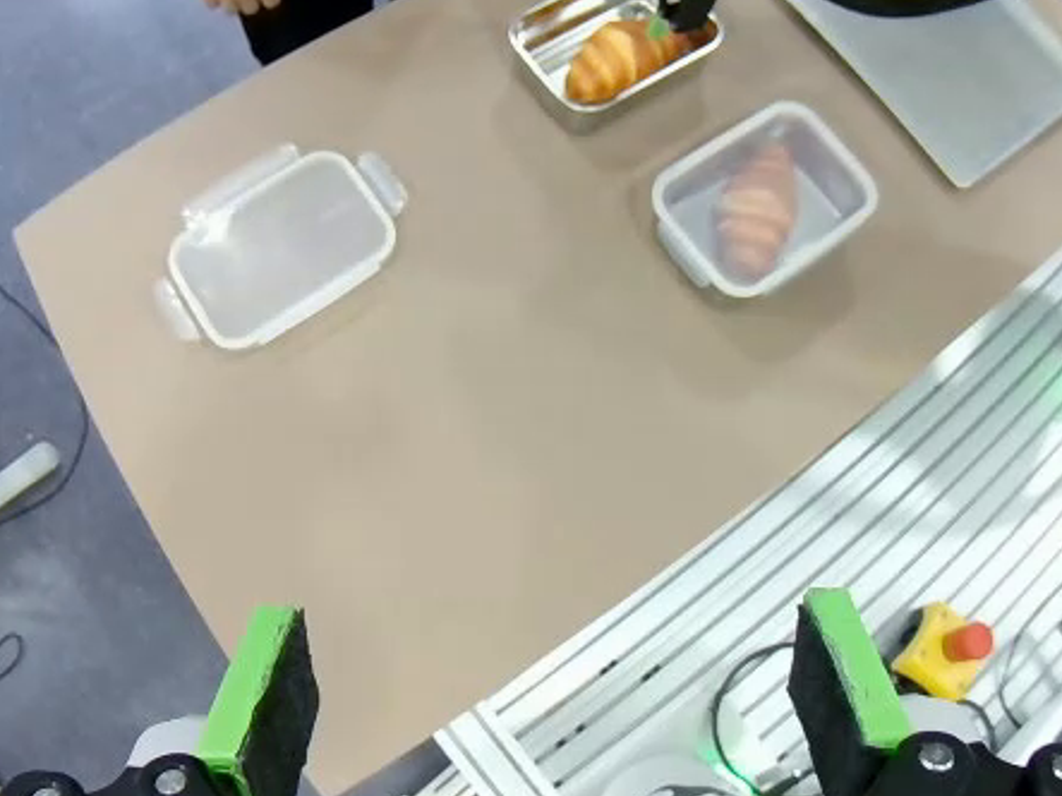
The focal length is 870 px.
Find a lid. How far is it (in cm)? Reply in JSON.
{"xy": [296, 228], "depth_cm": 73.4}
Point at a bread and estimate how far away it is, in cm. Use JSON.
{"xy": [758, 204], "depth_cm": 73.9}
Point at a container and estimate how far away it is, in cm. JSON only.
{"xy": [837, 197], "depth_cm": 77.5}
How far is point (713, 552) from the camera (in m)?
0.824
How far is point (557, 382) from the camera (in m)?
0.721
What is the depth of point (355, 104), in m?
0.781
